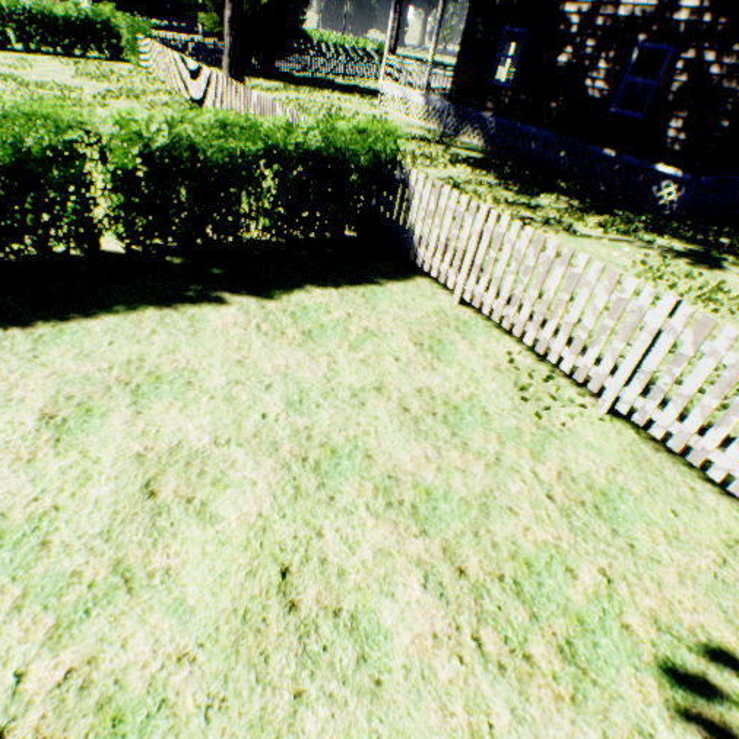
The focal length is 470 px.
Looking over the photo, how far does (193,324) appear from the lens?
538 cm

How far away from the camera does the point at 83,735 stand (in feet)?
7.17

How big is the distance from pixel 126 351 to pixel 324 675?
12.2 feet

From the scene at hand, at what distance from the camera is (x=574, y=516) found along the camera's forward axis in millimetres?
4013

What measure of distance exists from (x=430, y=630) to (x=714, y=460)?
3.22m

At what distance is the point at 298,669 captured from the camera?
263 centimetres

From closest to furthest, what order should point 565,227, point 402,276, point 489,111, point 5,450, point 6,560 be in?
point 6,560 < point 5,450 < point 402,276 < point 565,227 < point 489,111

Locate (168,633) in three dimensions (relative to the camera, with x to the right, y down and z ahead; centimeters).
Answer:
(-121, 158, 265)

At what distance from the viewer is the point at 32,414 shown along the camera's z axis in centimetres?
383

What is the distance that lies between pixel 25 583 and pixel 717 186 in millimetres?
16975

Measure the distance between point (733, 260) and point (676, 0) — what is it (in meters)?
6.84

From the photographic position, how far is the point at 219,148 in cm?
588

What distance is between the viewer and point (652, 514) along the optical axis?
419 centimetres

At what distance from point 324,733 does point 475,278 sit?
17.9 ft

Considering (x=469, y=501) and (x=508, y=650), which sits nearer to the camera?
(x=508, y=650)

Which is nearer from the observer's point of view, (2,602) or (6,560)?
(2,602)

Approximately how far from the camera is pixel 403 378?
5211 mm

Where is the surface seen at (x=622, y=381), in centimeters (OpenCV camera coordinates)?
(258, 14, 503)

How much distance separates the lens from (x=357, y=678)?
8.73 ft

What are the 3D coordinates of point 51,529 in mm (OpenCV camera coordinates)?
(-2206, 1110, 3026)

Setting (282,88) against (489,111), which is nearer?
(489,111)

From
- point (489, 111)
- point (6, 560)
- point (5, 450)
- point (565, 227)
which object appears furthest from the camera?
point (489, 111)

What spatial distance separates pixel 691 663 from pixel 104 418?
4.75 metres
